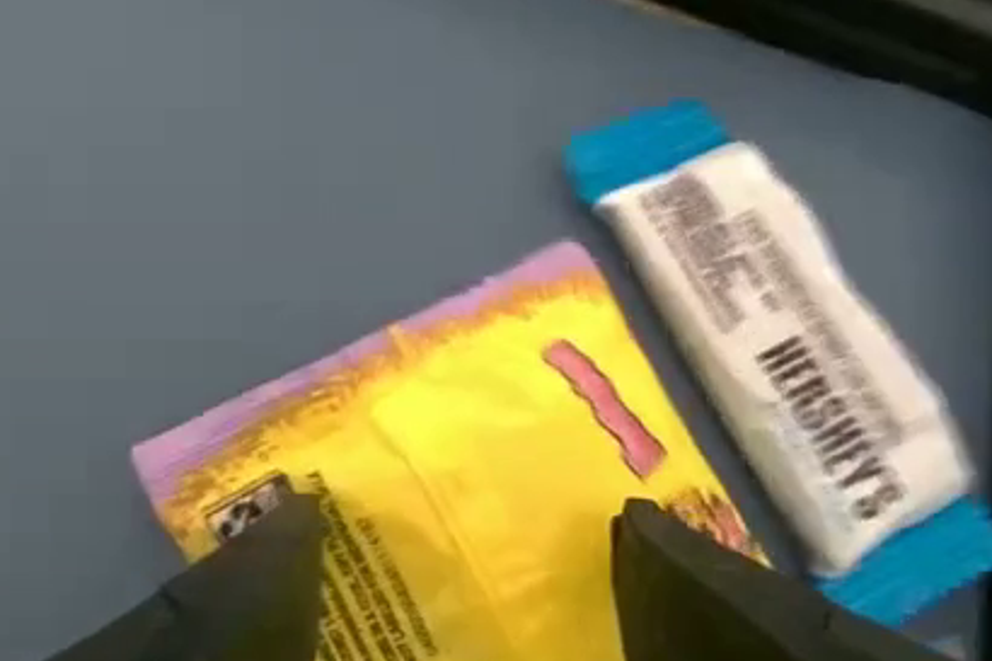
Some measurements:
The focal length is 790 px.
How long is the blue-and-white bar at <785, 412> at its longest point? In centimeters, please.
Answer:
Around 9.0cm, longest side.
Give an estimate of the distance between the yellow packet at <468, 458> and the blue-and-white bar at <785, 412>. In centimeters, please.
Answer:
Approximately 5.0cm.
